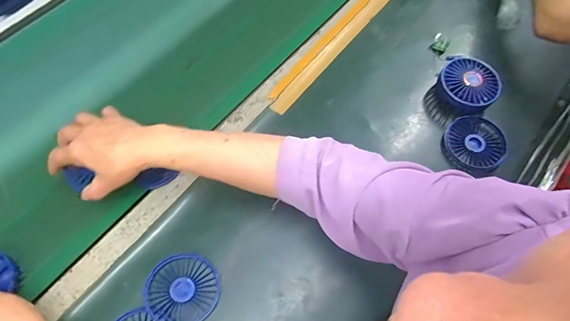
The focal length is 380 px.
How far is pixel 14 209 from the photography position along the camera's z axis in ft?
1.789

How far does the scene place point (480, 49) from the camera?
706 millimetres

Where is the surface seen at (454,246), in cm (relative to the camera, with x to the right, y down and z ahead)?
(12.4, 6.3, 27.7)

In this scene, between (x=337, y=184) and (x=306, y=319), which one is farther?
(x=306, y=319)

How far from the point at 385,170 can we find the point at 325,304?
0.199 meters

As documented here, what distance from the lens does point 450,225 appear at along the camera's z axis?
278 mm

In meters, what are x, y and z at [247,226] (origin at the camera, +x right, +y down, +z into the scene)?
(-0.050, 0.088, 0.510)

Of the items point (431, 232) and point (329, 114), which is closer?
point (431, 232)

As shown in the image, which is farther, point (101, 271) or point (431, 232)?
point (101, 271)

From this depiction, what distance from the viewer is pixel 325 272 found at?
49.0cm

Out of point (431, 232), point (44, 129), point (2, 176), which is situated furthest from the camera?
point (44, 129)

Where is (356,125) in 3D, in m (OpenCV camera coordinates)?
(0.112, -0.055, 0.602)

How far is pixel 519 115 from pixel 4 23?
2.956 feet

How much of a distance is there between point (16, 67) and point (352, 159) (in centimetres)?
59.2

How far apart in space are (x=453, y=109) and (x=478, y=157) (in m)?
0.090

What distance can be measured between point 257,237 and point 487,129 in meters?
0.380

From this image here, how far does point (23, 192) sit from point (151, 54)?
0.312 metres

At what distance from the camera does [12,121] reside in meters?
0.674

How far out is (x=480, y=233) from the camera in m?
0.258

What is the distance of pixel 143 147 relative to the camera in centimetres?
42.0

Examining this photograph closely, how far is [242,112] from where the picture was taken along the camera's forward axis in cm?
58.1

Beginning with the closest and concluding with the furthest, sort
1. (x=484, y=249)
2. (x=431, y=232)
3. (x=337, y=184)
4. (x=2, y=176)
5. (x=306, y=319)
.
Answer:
1. (x=484, y=249)
2. (x=431, y=232)
3. (x=337, y=184)
4. (x=306, y=319)
5. (x=2, y=176)

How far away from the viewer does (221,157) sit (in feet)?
1.447
